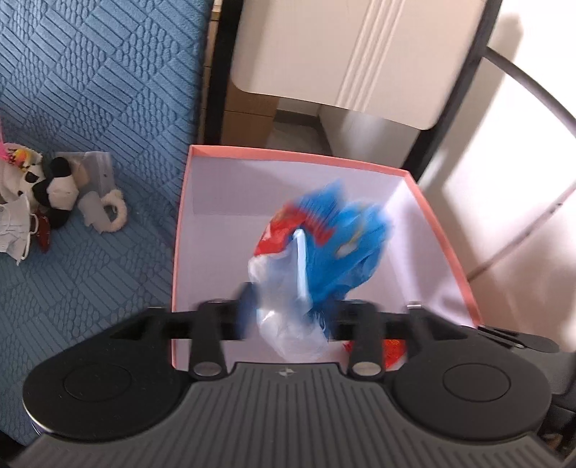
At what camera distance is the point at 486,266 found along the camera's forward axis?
376mm

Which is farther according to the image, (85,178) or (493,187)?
(493,187)

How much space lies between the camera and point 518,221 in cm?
31.3

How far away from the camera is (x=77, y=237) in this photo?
0.970 ft

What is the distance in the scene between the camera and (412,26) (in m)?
0.232

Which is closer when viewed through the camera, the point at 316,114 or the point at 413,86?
the point at 413,86

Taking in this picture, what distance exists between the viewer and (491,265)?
367 millimetres

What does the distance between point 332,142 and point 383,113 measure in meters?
0.880

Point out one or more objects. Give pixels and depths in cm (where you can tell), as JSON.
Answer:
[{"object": "blue quilted bedspread", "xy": [89, 90], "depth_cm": 22.5}, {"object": "plush toys", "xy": [46, 194]}]

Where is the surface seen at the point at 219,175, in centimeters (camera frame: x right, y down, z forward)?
(-8.7, -6.3, 32.3)

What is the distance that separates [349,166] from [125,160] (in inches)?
12.27

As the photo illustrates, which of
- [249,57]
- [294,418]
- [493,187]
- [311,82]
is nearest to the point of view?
[294,418]

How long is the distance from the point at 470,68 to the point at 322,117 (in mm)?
1120

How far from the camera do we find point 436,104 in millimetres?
322

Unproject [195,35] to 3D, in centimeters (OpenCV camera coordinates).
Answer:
(-9.3, -18.9, 20.7)

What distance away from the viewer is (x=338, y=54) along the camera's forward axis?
257 mm

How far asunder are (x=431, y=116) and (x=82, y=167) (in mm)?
521

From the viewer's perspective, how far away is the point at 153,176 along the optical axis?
339 millimetres
